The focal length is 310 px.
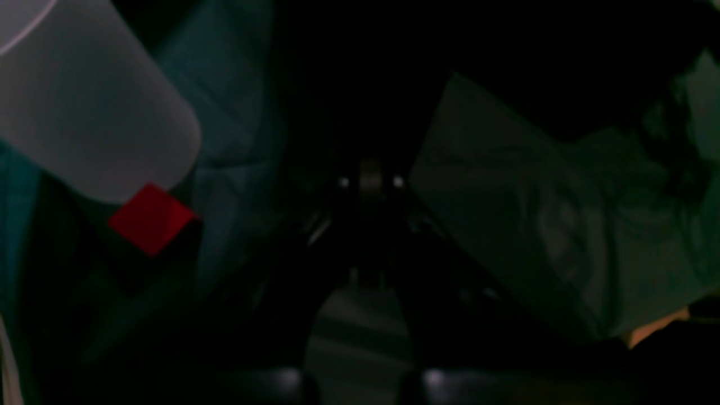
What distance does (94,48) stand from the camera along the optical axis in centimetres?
11.4

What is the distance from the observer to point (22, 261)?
0.17m

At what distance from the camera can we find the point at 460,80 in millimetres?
275

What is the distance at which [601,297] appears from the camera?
277 millimetres

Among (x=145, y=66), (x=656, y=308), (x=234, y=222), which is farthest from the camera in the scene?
(x=656, y=308)

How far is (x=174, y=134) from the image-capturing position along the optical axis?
18.3 centimetres

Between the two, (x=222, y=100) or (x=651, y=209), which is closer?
(x=222, y=100)

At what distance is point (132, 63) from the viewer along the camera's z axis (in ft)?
0.45

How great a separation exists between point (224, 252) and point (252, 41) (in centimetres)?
15.7

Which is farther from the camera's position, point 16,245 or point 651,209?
point 651,209

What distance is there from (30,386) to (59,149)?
0.14 m

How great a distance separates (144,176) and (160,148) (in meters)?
0.02

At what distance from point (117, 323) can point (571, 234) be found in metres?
0.35

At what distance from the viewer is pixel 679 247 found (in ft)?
1.02

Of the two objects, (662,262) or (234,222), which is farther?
(662,262)

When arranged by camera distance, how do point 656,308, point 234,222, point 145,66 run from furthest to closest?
1. point 656,308
2. point 234,222
3. point 145,66

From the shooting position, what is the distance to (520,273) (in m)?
0.26

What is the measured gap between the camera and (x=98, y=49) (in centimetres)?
11.6

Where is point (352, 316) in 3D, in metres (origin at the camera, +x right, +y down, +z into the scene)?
(-0.010, 0.078, 0.214)

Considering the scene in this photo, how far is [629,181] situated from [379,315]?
0.29 metres

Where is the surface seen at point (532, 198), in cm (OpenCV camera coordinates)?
(14.8, -0.6, 27.0)

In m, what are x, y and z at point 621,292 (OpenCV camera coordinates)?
(0.240, 0.082, 0.284)

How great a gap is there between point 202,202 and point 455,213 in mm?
188
